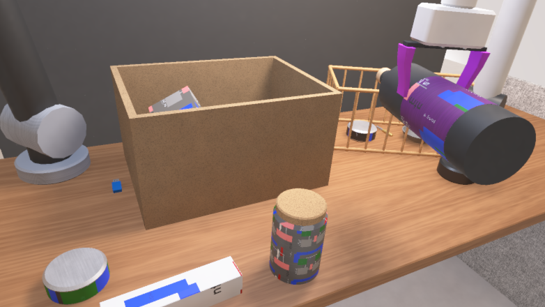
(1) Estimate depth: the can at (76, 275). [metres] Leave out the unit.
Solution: 0.519
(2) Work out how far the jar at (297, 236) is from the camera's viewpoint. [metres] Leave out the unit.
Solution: 0.516
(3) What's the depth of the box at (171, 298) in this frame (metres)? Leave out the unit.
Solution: 0.489
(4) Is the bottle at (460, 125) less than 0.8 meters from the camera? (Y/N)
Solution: Y
